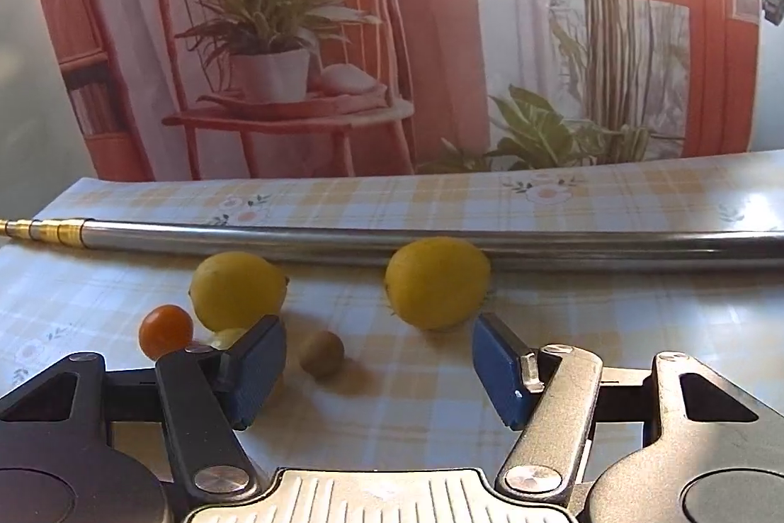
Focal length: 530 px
- If a lid made to fit the small brown fruit near x=322, y=352 were put over the lemon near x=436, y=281, would it be too small?
- yes
- Would a sticker reading 'bigger of the pair' be misplaced if it went on the small brown fruit near x=322, y=352 rather than the lemon?
- yes
